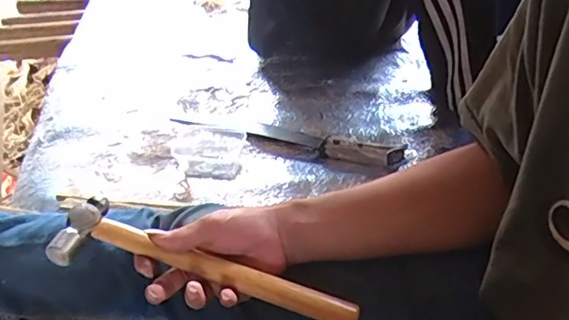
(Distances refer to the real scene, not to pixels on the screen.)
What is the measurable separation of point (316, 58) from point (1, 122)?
3.754 feet

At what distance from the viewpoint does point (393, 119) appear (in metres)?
0.895

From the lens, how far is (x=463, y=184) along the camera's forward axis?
48.4 centimetres

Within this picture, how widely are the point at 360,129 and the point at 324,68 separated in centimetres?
16.0

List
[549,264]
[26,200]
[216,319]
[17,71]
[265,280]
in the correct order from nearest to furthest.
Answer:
[549,264] < [265,280] < [216,319] < [26,200] < [17,71]

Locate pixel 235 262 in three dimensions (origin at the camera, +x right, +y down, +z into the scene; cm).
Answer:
(-4.3, 9.0, 45.5)

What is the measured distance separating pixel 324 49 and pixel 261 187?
31.5cm

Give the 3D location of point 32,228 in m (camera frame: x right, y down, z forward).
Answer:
(-0.316, 0.086, 0.640)

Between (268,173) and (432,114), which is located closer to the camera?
(268,173)

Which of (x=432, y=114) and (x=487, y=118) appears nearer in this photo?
(x=487, y=118)

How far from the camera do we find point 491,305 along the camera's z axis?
0.401 metres

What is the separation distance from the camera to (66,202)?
733mm

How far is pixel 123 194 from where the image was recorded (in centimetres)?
76.3

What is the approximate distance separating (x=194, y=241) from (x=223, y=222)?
0.029m

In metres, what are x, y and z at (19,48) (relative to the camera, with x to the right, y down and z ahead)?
(-0.610, -0.257, 1.177)

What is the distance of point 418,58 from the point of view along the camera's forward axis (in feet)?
3.371

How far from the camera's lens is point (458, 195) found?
19.06 inches

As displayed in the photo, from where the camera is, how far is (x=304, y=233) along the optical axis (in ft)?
1.588

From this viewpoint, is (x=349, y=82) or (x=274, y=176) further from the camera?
(x=349, y=82)

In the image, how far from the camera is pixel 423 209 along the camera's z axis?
1.599 ft

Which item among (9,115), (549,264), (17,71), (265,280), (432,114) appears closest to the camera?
(549,264)

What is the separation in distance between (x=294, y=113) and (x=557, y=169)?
0.601m

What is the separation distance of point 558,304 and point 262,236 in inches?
9.20
